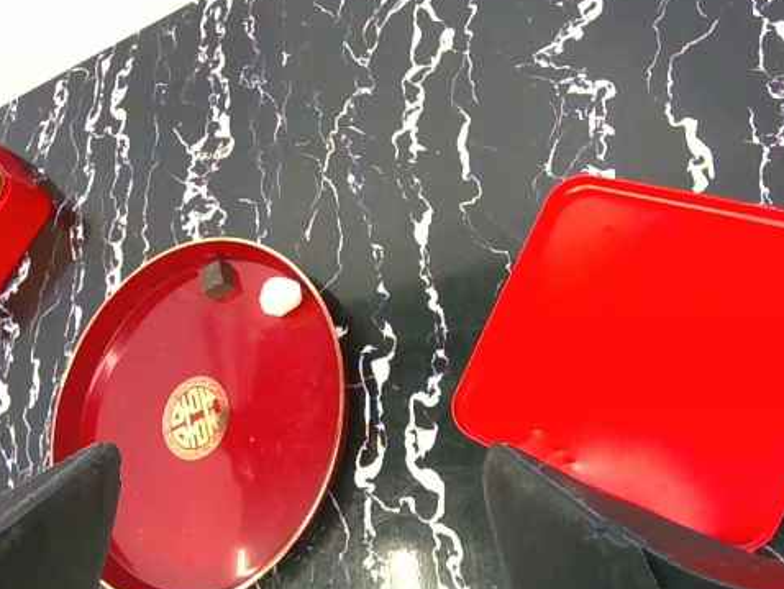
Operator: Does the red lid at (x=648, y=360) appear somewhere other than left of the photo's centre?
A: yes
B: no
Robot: A
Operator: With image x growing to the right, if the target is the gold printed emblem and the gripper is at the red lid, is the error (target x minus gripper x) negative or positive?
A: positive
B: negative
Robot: B
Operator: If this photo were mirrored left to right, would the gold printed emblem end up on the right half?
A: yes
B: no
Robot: A
